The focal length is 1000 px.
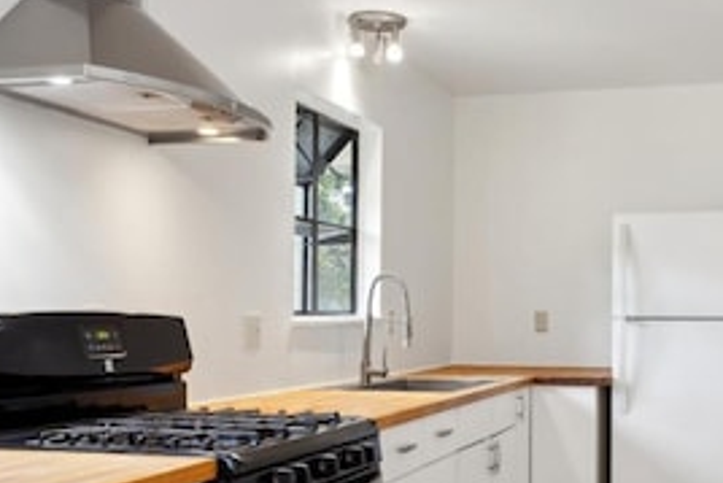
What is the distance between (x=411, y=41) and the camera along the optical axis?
4363 millimetres

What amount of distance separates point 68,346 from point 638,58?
3.05 metres

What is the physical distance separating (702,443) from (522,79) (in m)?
1.98

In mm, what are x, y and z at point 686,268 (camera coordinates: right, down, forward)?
(1398, 112, 4189)

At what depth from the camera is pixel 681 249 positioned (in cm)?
421

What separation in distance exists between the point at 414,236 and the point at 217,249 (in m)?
1.78

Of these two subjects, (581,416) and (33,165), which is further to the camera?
(581,416)

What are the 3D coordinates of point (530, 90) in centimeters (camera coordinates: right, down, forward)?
(88, -77, 518)

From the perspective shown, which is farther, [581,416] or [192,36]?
[581,416]

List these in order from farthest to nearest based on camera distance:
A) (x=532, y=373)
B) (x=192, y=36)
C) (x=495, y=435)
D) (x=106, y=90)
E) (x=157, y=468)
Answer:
(x=532, y=373) > (x=495, y=435) > (x=192, y=36) > (x=106, y=90) > (x=157, y=468)

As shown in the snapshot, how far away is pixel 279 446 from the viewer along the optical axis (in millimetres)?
2024

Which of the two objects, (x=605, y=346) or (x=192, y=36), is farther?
(x=605, y=346)

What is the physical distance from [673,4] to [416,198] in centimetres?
157

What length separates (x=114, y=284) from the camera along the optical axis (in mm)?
2649

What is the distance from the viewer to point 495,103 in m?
5.33

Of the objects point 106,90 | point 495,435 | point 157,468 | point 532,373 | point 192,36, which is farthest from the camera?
point 532,373

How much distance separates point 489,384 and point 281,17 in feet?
5.09

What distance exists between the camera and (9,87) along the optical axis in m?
2.15

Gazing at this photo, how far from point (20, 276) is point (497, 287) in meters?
3.25

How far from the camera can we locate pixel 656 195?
195 inches

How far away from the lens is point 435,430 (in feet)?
10.2

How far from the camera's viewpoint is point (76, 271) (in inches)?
99.0

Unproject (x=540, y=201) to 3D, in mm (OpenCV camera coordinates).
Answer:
(939, -210, 5187)
